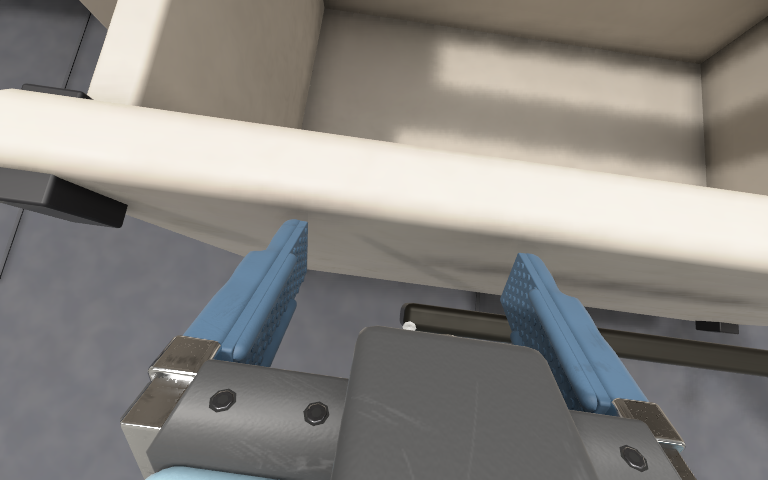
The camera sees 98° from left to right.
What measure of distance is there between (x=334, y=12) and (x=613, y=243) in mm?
601

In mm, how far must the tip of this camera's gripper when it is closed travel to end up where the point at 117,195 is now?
161

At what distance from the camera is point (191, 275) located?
570 millimetres

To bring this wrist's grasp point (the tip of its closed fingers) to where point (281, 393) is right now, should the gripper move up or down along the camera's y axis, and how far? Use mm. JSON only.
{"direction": "down", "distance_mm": 20}

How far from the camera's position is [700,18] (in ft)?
1.648

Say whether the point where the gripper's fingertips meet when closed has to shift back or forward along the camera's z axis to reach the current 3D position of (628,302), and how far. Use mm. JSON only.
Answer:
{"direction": "forward", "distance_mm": 236}

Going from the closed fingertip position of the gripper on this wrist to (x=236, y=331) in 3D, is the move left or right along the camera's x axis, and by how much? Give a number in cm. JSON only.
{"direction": "left", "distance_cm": 5.1}

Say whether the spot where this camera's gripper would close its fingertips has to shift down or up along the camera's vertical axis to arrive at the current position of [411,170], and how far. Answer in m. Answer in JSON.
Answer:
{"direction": "up", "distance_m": 0.042}

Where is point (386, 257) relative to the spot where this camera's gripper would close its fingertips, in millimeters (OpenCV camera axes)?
(-9, 5, 126)

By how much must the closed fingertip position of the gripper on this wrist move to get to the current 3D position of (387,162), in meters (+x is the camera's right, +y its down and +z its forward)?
(-0.010, -0.046, -0.003)

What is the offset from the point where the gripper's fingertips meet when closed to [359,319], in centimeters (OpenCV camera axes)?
(-5.3, 12.5, 41.1)

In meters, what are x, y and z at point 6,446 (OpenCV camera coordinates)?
(-0.578, 0.316, 0.512)

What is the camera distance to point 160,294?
56.2 cm

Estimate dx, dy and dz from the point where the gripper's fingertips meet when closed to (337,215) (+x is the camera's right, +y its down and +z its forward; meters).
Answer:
(-0.034, -0.022, 0.003)

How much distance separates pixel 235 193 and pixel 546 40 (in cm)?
63.7

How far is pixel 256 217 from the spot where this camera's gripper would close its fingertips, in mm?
93

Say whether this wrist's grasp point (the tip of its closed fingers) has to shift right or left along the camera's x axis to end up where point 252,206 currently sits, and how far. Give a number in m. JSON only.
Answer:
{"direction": "left", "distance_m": 0.076}

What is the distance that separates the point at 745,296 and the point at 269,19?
47.9 cm

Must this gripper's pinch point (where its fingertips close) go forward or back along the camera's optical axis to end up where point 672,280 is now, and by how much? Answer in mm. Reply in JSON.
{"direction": "forward", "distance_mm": 57}

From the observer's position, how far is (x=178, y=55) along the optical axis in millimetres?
216
